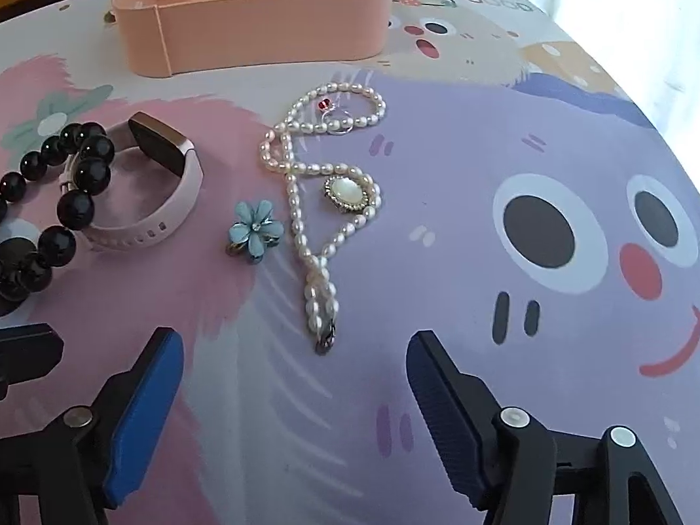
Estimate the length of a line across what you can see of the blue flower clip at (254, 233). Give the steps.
Actual size ≈ 2.3 cm
Endpoints: (248, 258), (265, 199)
Apparent size = √((265 − 248)² + (258 − 199)²) = 61 px
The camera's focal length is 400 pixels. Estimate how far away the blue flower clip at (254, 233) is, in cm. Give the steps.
Depth = focal length × actual size / apparent size = 400 × 2.3 / 61 = 15.1 cm
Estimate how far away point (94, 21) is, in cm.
28.9
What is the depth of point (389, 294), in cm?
14.7
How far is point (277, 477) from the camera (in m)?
0.11
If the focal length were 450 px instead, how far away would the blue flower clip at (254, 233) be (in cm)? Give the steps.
Depth = focal length × actual size / apparent size = 450 × 2.3 / 61 = 17.0 cm
